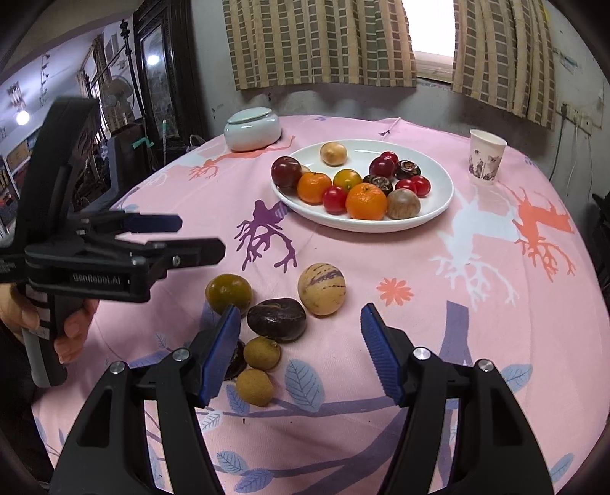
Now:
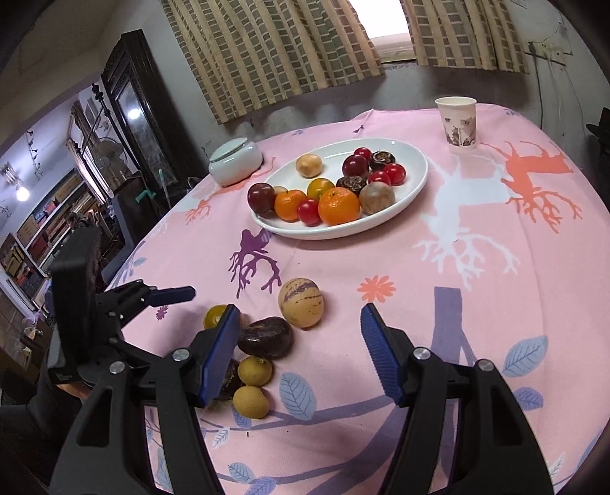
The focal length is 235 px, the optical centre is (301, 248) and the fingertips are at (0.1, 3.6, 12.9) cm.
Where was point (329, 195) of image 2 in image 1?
[362, 189]
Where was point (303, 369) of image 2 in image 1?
[314, 358]
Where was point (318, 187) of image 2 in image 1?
[347, 177]
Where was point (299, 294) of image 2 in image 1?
[328, 280]
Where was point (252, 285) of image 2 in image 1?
[264, 259]
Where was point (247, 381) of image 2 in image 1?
[253, 364]
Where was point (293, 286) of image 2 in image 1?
[322, 271]
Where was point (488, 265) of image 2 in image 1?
[492, 293]
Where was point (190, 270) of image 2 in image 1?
[190, 229]
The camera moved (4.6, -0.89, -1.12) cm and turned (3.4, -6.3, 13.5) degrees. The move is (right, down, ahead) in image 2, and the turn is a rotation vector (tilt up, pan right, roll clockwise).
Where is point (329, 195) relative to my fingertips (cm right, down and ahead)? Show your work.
Match in image 1: (362, 189)
Lens distortion: small
Corrected for the turn = (362, 189) rotated by (-3.4, 6.3, -13.5) degrees = (375, 186)
Parallax in x = 375 − 329 = 46 px
Pixels from centre = 375 − 301 = 74 px
Depth = (focal length × move right − pixels from centre × move ahead) ÷ parallax = (235 × 4.6 − 74 × (-1.12)) ÷ 46 = (1081 − (-82.88)) ÷ 46 = 1163.88 ÷ 46 = 25.3 cm
Right of the camera ≈ 3.1 cm
Down from the camera ≈ -5.9 cm
Offset = (right, down, depth) − fingertips = (3.1, -5.9, 25.3) − (0.1, 3.6, 12.9) = (3.0, -9.5, 12.4) cm
Would closing now pinch that exact spot? no
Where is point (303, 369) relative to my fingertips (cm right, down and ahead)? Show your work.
Match in image 1: (314, 358)
Lens distortion: small
Corrected for the turn = (314, 358) rotated by (-3.4, 6.3, -13.5) degrees = (369, 368)
Parallax in x = 369 − 303 = 66 px
Pixels from centre = 369 − 301 = 68 px
Depth = (focal length × move right − pixels from centre × move ahead) ÷ parallax = (235 × 4.6 − 68 × (-1.12)) ÷ 66 = (1081 − (-76.16)) ÷ 66 = 1157.16 ÷ 66 = 17.5 cm
Right of the camera ≈ 0.2 cm
Down from the camera ≈ 9.8 cm
Offset = (right, down, depth) − fingertips = (0.2, 9.8, 17.5) − (0.1, 3.6, 12.9) = (0.1, 6.2, 4.6) cm
Would closing now pinch that exact spot? no
